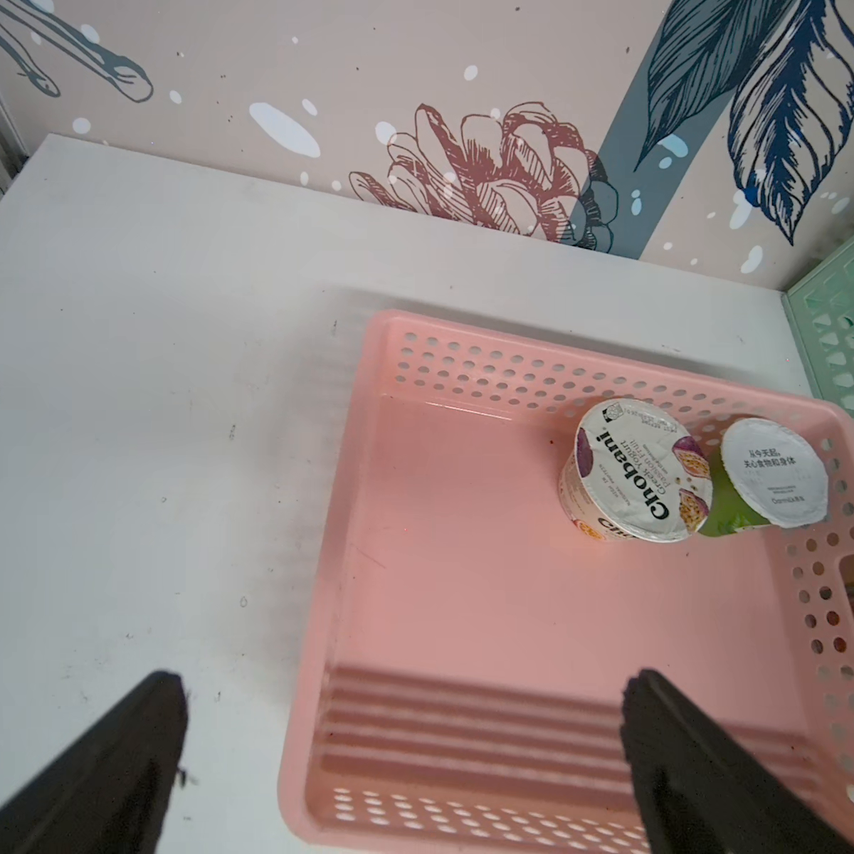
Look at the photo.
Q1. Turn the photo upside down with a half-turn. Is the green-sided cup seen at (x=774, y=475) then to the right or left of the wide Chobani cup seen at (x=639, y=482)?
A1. Left.

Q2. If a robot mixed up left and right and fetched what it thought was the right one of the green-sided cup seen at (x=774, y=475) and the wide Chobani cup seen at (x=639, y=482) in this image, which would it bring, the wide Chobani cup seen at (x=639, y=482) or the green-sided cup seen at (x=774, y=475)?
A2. The wide Chobani cup.

